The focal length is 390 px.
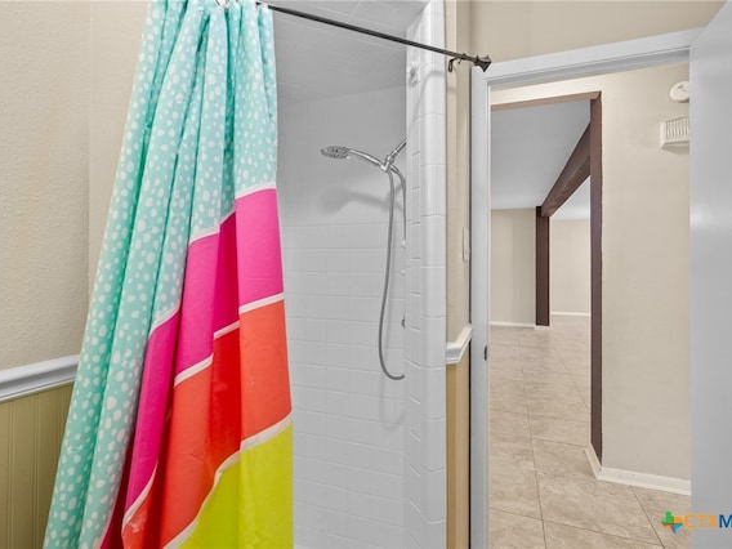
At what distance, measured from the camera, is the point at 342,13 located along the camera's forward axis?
1.16 meters

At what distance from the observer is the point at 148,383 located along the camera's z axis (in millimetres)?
674

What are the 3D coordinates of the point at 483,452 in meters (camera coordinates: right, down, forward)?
(0.43, 0.66, 1.45)

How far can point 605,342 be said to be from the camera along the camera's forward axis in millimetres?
2239

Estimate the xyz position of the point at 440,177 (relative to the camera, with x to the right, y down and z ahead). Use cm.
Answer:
(22, -29, 117)

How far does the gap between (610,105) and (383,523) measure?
97.3 inches

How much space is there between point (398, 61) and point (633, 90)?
1.51 meters

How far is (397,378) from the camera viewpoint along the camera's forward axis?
1710 mm

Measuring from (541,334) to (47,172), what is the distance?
711 centimetres

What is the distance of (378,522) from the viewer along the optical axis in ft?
5.72

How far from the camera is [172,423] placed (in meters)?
0.69

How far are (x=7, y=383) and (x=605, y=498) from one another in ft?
8.27

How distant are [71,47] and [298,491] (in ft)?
6.25

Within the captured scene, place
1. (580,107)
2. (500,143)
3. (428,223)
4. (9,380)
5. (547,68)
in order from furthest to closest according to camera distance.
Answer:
(500,143) > (580,107) > (547,68) > (428,223) > (9,380)

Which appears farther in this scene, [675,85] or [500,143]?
[500,143]

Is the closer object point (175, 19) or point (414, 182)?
point (175, 19)

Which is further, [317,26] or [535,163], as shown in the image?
[535,163]

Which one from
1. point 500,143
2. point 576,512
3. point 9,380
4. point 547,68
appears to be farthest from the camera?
point 500,143

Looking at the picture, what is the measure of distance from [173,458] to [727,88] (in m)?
1.64

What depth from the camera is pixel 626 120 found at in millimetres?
2182

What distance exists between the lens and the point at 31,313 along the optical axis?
0.70 m

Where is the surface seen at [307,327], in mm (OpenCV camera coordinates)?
(-286, 259, 1889)

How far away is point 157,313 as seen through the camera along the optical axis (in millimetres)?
684
